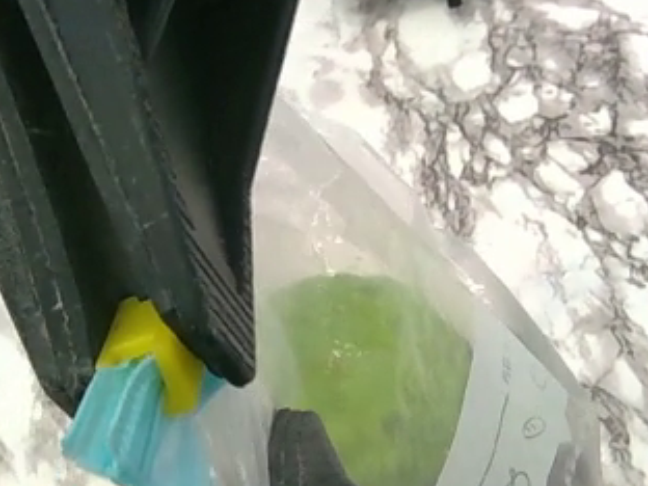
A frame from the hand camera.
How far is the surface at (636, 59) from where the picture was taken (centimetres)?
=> Around 44.5 cm.
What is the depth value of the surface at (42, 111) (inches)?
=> About 3.4 in.
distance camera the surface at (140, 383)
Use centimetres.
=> That's 8.0 cm.
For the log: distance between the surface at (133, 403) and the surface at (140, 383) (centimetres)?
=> ~0.2 cm
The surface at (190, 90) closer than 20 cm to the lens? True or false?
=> true
